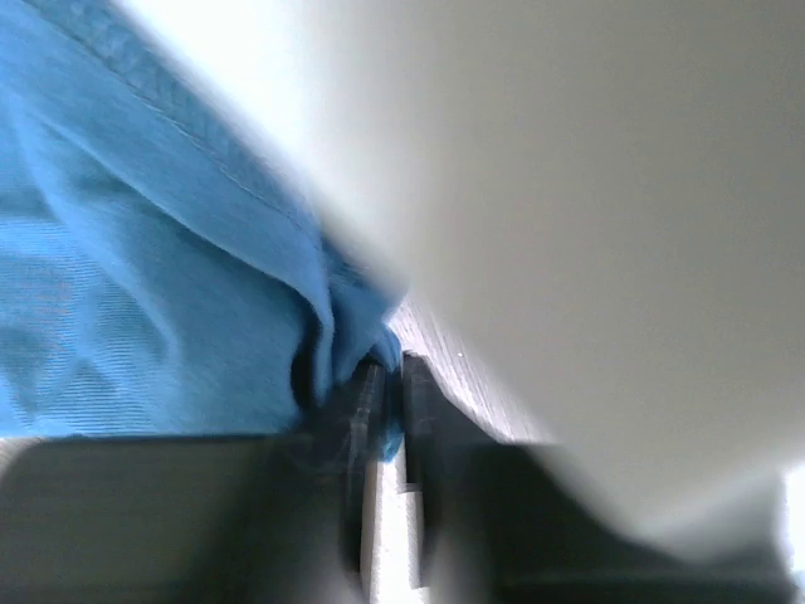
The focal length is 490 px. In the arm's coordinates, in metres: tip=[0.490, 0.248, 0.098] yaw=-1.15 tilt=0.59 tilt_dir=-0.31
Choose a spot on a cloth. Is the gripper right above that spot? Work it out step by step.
Cloth: pixel (180, 298)
Going straight down, the gripper lands at: (326, 273)
Error right in the picture ≈ -0.056 m
Error up in the picture ≈ 0.025 m (measured parallel to the ground, though from here the point appears below the landing spot)
Picture right, in the arm's axes = (cos(yaw), sin(yaw)) = (cos(-1.15), sin(-1.15)) = (0.408, -0.913)
Picture up, in the arm's axes = (-sin(yaw), cos(yaw)) = (0.913, 0.408)
Move = error right × picture right + error up × picture up = -0.056 × (0.408, -0.913) + 0.025 × (0.913, 0.408) = (0.000, 0.061) m
Target = tip + move = (0.490, 0.248) + (0.000, 0.061) = (0.490, 0.309) m
Length of the move = √(0.000² + 0.061²) = 0.061 m
Lined up (within 0.02 m)? 0.061 ≥ 0.02, so no
